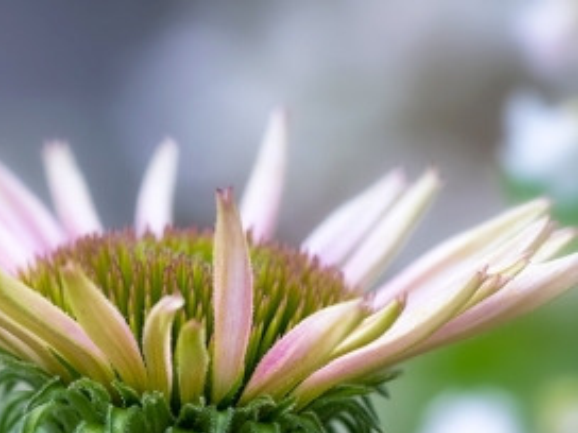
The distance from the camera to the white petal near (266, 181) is 8 inches.
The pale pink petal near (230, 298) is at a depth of 6 inches.
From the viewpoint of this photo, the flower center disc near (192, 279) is 7 inches away.
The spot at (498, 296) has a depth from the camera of 6 inches.
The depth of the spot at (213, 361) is 6 inches.
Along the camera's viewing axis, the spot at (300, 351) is 6 inches out.
